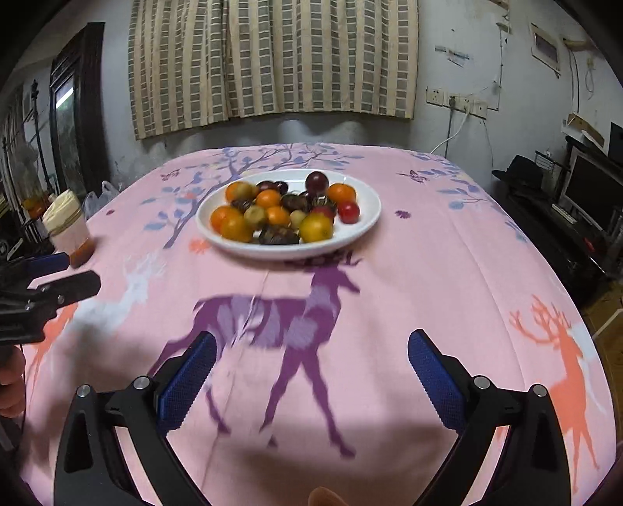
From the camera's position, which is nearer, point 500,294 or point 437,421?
point 437,421

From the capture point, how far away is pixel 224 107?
2.527 feet

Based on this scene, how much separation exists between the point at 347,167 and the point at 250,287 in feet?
1.28

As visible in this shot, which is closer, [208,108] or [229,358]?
[229,358]

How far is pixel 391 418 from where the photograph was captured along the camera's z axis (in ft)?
0.44

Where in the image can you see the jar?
[68,226]

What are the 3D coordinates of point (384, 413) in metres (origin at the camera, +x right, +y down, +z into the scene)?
(0.049, 0.102, 0.137)

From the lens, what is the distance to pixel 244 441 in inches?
4.86

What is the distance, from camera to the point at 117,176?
1.12m

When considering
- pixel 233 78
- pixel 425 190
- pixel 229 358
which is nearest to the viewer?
pixel 229 358

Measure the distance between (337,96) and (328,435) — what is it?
110.0 centimetres

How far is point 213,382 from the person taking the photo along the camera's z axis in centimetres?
15.8

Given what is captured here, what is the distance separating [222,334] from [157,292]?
10.8cm

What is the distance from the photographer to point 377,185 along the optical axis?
429mm

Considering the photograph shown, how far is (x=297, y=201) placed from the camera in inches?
12.24

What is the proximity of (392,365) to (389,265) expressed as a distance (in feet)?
0.39

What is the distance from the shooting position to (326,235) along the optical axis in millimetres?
247

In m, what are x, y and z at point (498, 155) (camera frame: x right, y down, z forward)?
(0.972, -0.577, 0.873)
